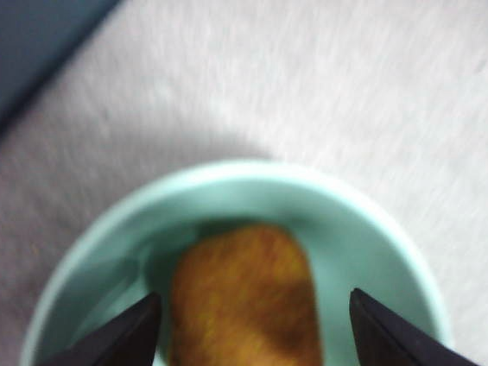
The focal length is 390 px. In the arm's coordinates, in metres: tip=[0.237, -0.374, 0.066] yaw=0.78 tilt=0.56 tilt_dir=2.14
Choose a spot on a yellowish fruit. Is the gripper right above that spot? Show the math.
Yellowish fruit: pixel (246, 320)
Where the gripper would land: (260, 301)
Offset right in the image ≈ -0.005 m
Offset up in the image ≈ -0.005 m
Image right, in the arm's axes = (cos(yaw), sin(yaw)) = (cos(0.78), sin(0.78)) = (0.711, 0.703)
Image up, in the arm's axes = (-sin(yaw), cos(yaw)) = (-0.703, 0.711)
Move = offset right * image right + offset up * image up = -0.005 * (0.711, 0.703) + (-0.005) * (-0.703, 0.711) = (0.000, -0.007) m
New position = tip + move = (0.237, -0.374) + (0.000, -0.007) = (0.237, -0.381) m
Length of the move = sqrt(0.000^2 + (-0.007)^2) = 0.007 m
Lined up (within 0.02 m)? 0.007 < 0.02, so yes
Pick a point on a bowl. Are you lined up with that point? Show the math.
Bowl: pixel (380, 250)
Where the gripper would land: (260, 301)
Offset right in the image ≈ 0.038 m
Offset up in the image ≈ 0.016 m
Image right, in the arm's axes = (cos(yaw), sin(yaw)) = (cos(0.78), sin(0.78)) = (0.711, 0.703)
Image up, in the arm's axes = (-sin(yaw), cos(yaw)) = (-0.703, 0.711)
Move = offset right * image right + offset up * image up = 0.038 * (0.711, 0.703) + 0.016 * (-0.703, 0.711) = (0.016, 0.038) m
New position = tip + move = (0.237, -0.374) + (0.016, 0.038) = (0.253, -0.336) m
Length of the move = sqrt(0.016^2 + 0.038^2) = 0.041 m
Lined up (within 0.02 m)? 0.041 >= 0.02, so no
